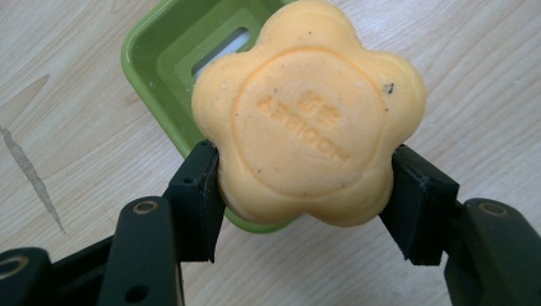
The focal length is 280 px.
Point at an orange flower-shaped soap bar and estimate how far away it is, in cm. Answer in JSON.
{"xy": [309, 102], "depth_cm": 6.4}
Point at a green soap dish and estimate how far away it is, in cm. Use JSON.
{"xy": [185, 31], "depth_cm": 15.2}
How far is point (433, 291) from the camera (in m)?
0.157
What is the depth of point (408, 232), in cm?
7.4
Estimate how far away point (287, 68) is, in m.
0.064
